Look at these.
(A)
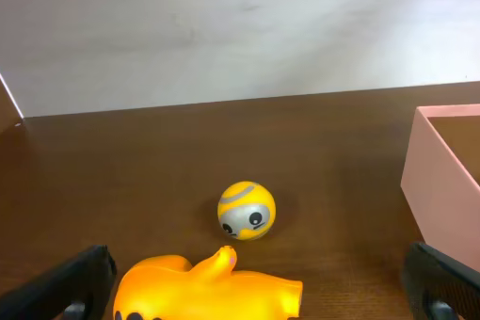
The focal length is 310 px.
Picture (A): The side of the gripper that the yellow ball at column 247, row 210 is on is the left.
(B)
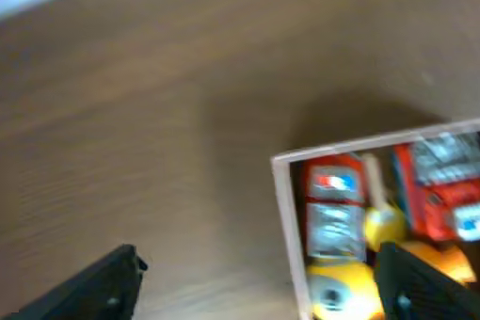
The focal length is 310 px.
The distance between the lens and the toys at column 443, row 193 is 265 mm.
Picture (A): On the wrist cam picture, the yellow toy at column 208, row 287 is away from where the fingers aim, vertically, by 112 mm down.
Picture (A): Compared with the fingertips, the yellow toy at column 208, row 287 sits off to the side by 37 mm to the left.
